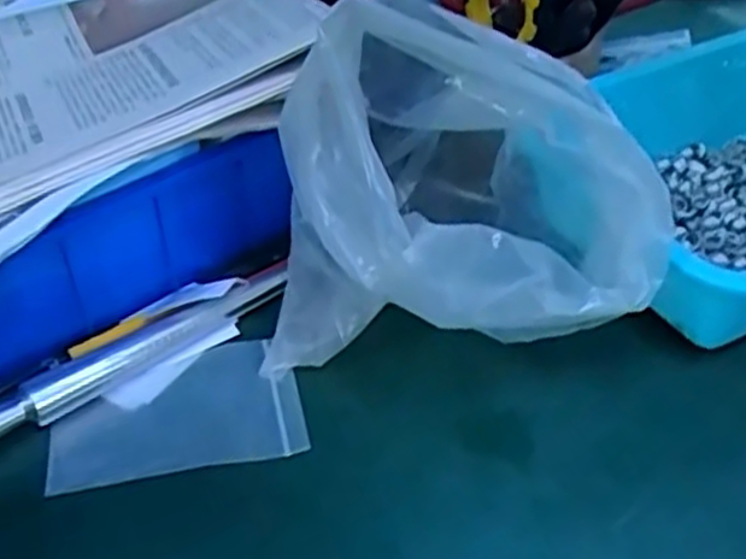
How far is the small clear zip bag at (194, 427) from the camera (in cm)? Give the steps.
Edges: (49, 434), (299, 393)
Real size: about 12.9 cm
Size in pixels = sqrt((299 - 49)^2 + (434 - 393)^2) = 253 px
Focal length: about 860 px
Distance from the camera = focal length * real size / size in pixels = 860 * 12.9 / 253 = 43.8 cm
